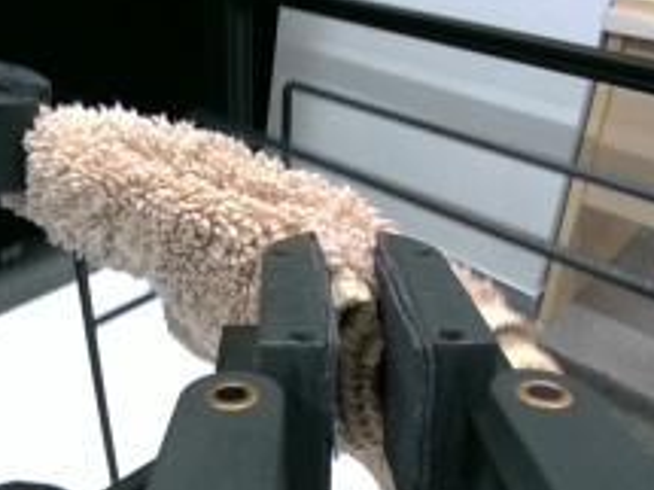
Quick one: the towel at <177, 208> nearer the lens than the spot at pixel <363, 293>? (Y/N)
N
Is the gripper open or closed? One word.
Closed
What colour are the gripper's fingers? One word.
Black
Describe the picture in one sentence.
A dark gripper pinches a fluffy beige cloth near a black metal rack, with a pale panel and light wood behind.
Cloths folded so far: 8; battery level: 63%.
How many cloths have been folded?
8 cloths have been folded so far.
